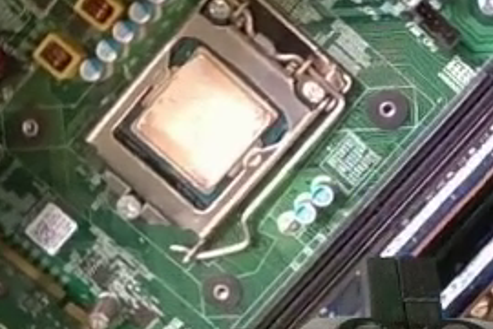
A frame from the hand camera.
For my lab report, what is the width of the processor socket at (240, 94)?
Close to 2.6 inches.
Distance of the motherboard at (154, 64) from the lens?
Estimated at 8.2 inches.
